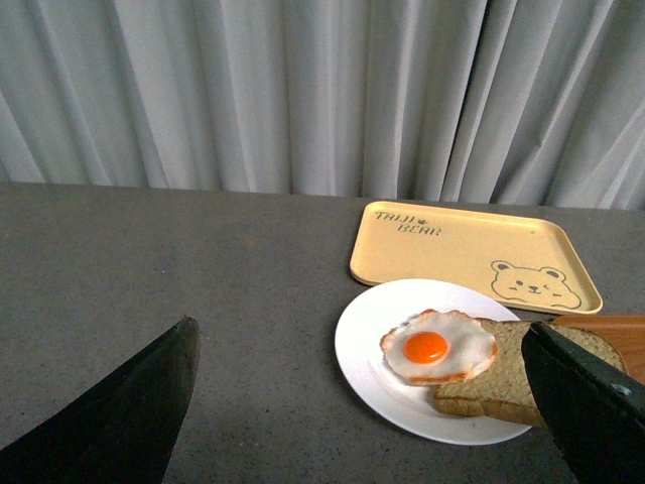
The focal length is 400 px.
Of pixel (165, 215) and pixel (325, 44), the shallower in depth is pixel (325, 44).
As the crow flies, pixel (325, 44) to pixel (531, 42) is 286mm.
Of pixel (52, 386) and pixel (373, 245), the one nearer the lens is pixel (52, 386).
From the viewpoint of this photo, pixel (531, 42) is 549mm away.
